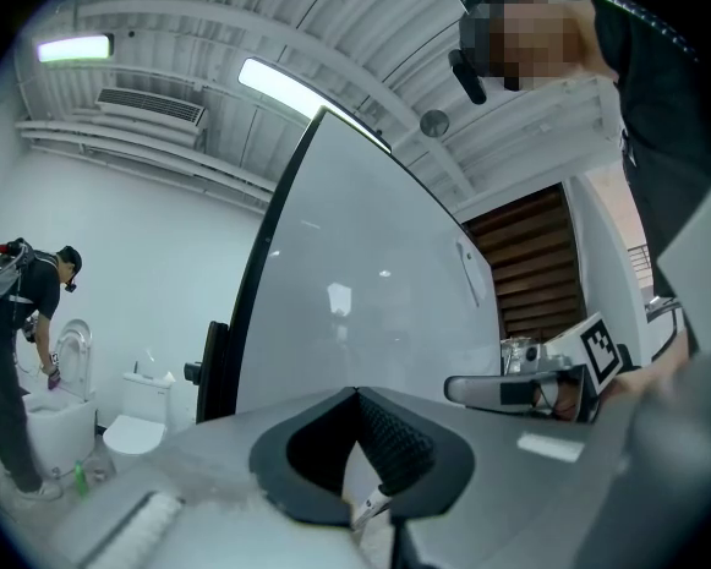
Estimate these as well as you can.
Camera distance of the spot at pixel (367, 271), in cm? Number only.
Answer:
32.9
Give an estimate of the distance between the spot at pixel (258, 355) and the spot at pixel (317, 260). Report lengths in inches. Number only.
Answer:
6.0
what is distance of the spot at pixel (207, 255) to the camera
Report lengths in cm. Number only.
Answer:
153.2
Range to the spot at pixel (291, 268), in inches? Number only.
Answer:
9.4
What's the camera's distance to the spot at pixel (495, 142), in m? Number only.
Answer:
1.253
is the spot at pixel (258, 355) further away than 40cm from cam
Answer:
No
